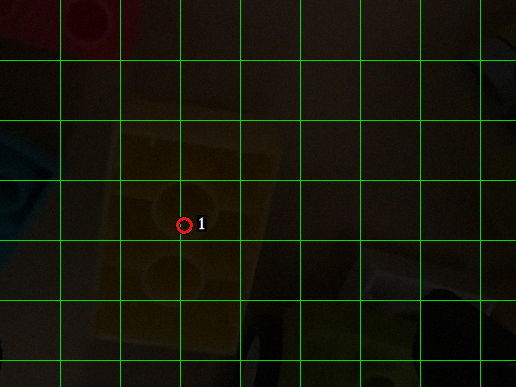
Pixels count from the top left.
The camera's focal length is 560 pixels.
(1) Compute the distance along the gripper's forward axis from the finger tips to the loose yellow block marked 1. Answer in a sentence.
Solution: To be level with the loose yellow block marked 1, the gripper must still advance 0.9 inches.
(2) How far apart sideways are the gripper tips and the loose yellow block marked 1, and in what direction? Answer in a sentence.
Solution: The left-right offset of the loose yellow block marked 1 with respect to the end effector is 0.2 inches left.
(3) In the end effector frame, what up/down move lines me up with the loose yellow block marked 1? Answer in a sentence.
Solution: To bring the jaws onto the loose yellow block marked 1 vertically in the wrist view, the gripper should travel 0.2 inches up.
